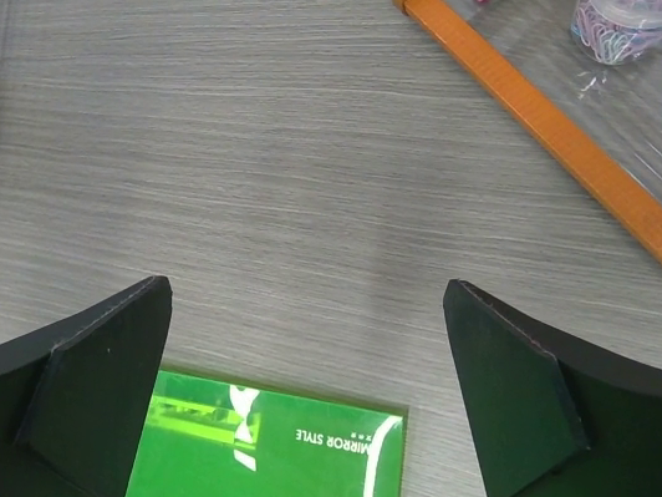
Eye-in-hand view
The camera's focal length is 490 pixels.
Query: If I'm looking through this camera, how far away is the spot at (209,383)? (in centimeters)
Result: ~36.4 cm
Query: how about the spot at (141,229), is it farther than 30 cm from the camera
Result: Yes
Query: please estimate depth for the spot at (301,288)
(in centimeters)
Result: ~36.1 cm
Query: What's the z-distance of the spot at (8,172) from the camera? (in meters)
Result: ~0.467 m
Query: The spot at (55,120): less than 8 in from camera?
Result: No
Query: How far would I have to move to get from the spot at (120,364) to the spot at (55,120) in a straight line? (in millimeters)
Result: ~435 mm
